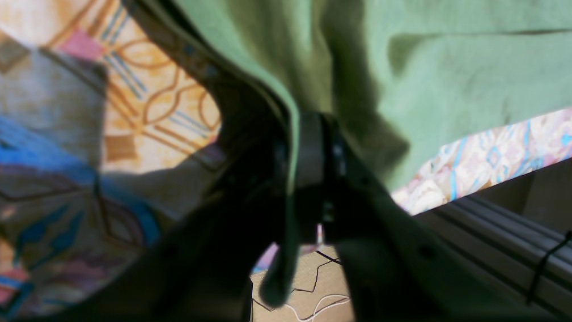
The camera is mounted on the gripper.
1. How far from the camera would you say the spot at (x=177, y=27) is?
Somewhere near 8.2 cm.
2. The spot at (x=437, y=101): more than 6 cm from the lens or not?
Yes
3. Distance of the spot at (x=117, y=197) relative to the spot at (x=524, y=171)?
Looks like 26.1 cm.
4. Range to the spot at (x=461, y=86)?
Estimated at 13.4 cm.
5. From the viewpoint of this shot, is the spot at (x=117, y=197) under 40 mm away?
No
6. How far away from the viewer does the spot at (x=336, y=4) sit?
About 9.6 cm.
